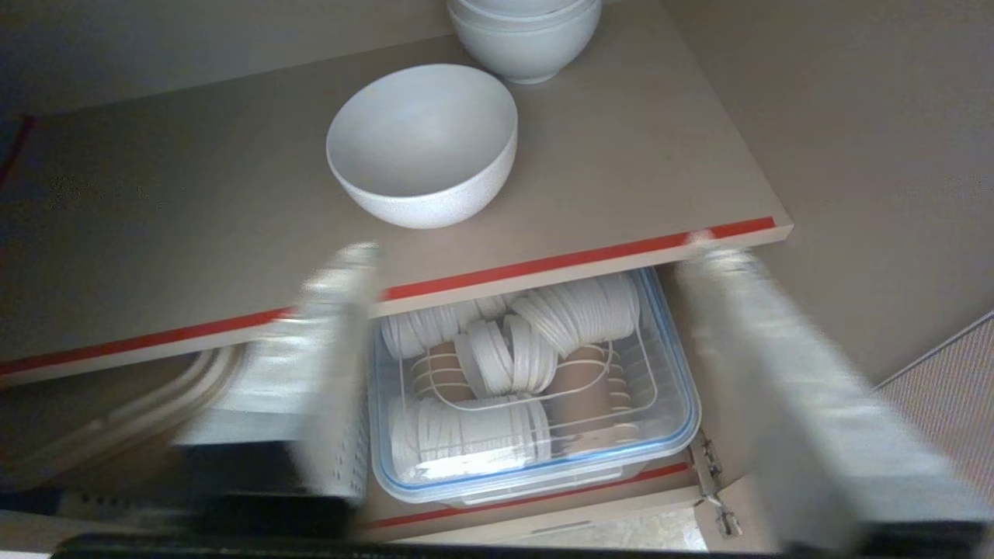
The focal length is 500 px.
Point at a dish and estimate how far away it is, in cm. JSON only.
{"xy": [422, 144], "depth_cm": 34.5}
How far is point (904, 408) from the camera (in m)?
0.235
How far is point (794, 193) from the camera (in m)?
0.288
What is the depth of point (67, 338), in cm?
32.7
